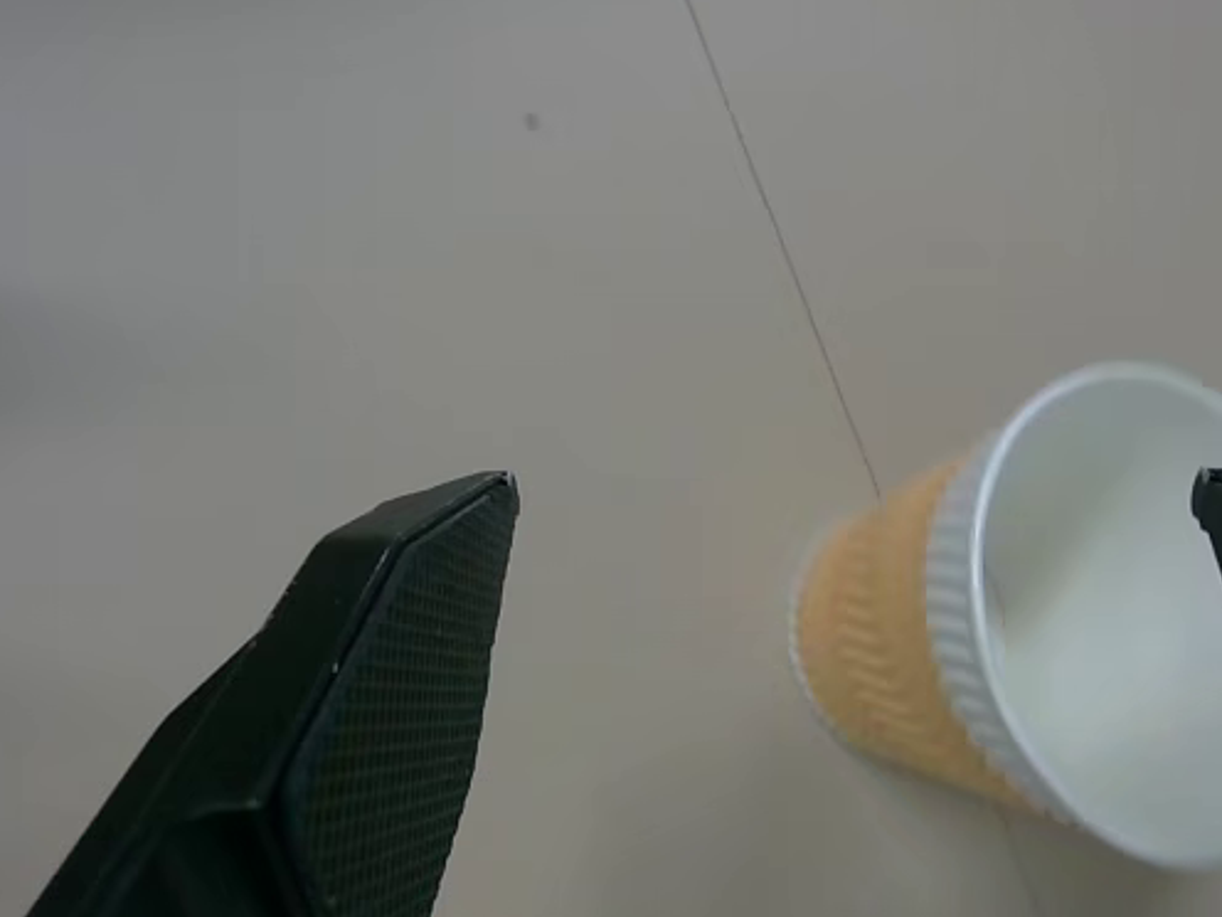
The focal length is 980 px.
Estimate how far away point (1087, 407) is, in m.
0.167
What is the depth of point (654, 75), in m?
0.244
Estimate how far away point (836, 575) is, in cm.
20.4
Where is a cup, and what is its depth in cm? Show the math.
Location: (984, 634)
Endpoints: (1042, 811), (1045, 387)
Span in pixels = sqrt((1045 - 1042)^2 + (811 - 387)^2) = 424 px
Physical span: about 6.5 cm
Distance = focal length * physical span / span in pixels = 980 * 6.5 / 424 = 15.0 cm
